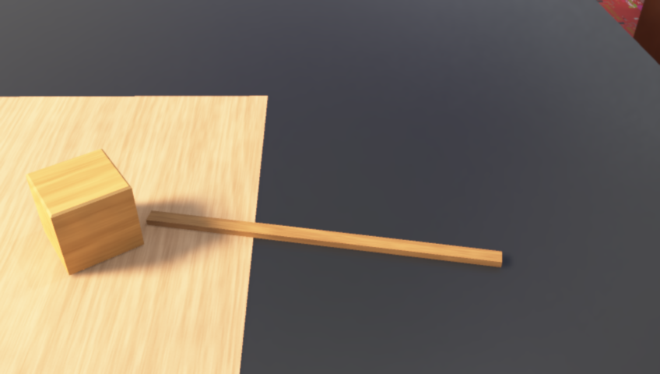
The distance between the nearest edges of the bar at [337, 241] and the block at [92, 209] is 9 mm.
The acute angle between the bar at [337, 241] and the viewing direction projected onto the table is 81°.
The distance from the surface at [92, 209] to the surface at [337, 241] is 139 mm.
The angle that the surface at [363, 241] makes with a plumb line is 89°.
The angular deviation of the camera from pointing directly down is 51°.
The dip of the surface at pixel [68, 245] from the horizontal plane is 90°.
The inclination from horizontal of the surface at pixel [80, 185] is 0°.
